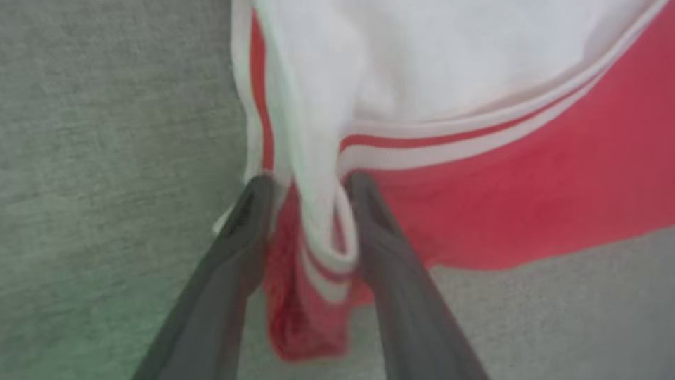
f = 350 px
Q1. does the garment seen at 581,148 sit further than 20 cm away from the lens
A1. no

Q2. What's the distance to point 12,120 from the camera position? Tell me briefly.
A2. Point 12,120 sits 7.4 cm from the camera.

Q3. Answer this for the image: point 120,86 closer to the camera than point 672,57?
A3. yes

Q4. How far is the garment seen at 581,148 away from point 460,279? Tell me briefly.
A4. The segment joining the garment seen at 581,148 and point 460,279 has a length of 6.5 cm.

